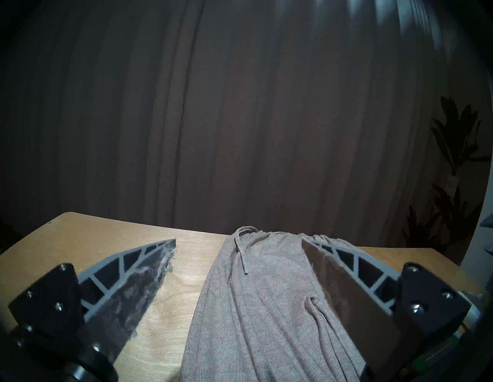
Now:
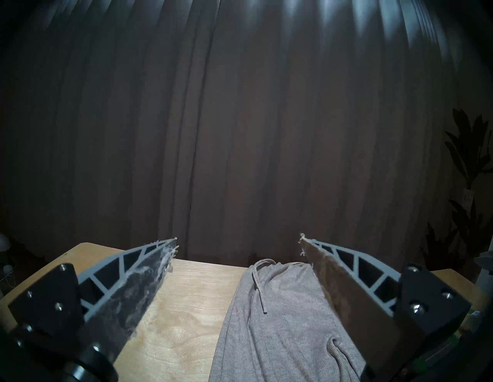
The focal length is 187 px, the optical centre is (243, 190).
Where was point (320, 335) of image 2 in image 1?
[299, 294]
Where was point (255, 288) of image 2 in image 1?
[237, 251]
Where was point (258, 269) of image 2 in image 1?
[240, 235]
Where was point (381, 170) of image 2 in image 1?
[365, 152]
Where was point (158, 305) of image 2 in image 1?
hidden
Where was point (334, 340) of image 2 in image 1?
[312, 298]
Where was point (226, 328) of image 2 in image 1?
[207, 285]
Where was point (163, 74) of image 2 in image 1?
[150, 48]
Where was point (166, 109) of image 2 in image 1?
[152, 83]
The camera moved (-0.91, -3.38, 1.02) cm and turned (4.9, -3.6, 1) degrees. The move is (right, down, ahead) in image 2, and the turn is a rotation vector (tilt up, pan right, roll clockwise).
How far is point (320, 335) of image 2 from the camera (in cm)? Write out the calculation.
Match in image 1: (299, 294)
Lens distortion: too large to triangulate
Estimated depth ~ 25.5 cm
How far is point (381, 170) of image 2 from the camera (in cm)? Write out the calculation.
Match in image 1: (365, 152)
Lens distortion: too large to triangulate
Estimated depth ~ 103.5 cm
